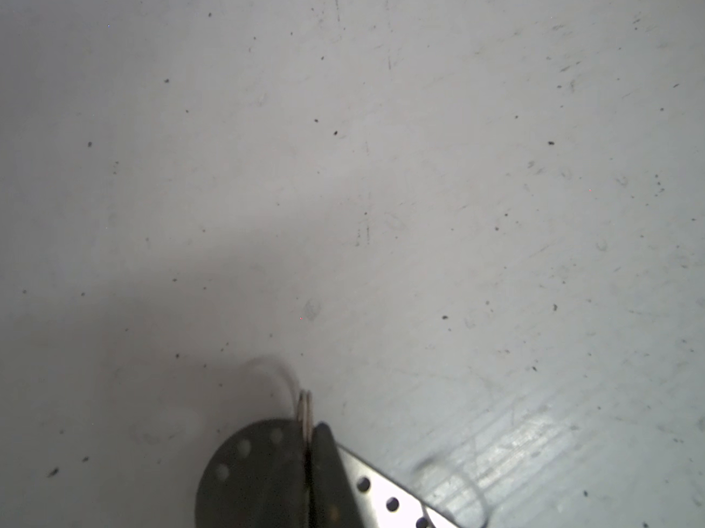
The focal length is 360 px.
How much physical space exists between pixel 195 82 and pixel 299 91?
0.112ft

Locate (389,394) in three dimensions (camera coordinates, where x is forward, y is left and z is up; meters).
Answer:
(0.118, -0.010, -0.037)

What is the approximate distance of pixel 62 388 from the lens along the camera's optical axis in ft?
0.314

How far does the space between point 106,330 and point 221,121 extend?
6.9 centimetres

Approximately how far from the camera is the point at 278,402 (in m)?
0.110

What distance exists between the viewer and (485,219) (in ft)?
0.425

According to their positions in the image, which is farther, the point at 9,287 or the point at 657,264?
the point at 657,264

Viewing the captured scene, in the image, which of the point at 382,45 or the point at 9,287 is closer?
the point at 9,287

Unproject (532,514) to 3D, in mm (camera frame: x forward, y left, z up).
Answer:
(126, -53, -71)

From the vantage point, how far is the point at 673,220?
0.146 m

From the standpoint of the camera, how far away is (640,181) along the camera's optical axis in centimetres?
14.5

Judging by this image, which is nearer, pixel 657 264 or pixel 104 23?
pixel 104 23

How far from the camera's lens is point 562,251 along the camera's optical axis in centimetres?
13.5

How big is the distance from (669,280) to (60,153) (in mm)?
207

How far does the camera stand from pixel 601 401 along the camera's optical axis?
5.30 inches

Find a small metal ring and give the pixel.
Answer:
[305, 409]

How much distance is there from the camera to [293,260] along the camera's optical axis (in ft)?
0.372

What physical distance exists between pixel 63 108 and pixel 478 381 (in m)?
0.153
